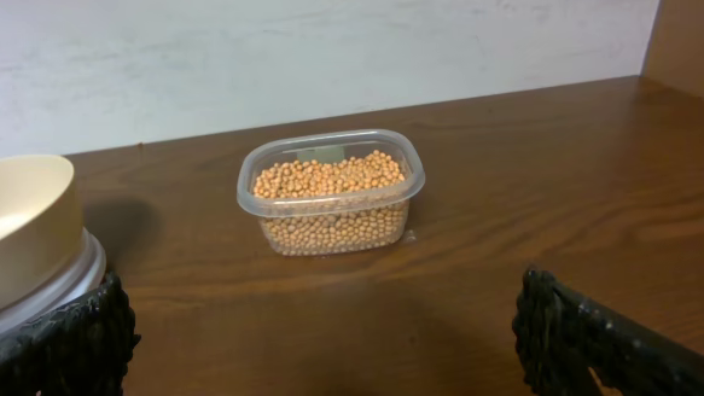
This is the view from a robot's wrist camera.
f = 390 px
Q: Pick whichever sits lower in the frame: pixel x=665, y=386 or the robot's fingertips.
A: Pixel x=665, y=386 is lower in the frame.
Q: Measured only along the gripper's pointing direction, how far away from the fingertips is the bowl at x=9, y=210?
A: Estimated 25.2 cm.
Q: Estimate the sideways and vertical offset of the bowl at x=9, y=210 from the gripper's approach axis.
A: Move the gripper 29.9 cm to the left and 11.4 cm down.
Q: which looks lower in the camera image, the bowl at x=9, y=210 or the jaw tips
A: The jaw tips are lower in the camera image.
